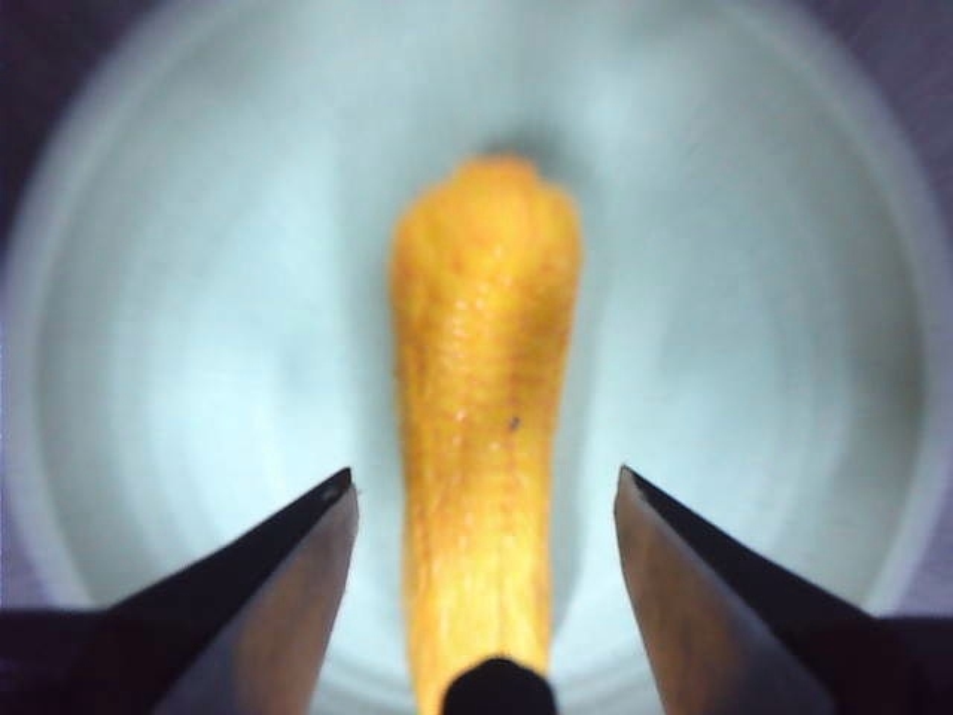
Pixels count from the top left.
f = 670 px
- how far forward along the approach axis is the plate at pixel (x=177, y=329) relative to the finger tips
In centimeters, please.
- Around 3.7 centimeters to go.
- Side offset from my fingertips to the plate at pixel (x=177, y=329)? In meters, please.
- 0.074 meters to the left, more or less.
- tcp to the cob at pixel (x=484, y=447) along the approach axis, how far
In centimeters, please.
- Around 0.6 centimeters forward.
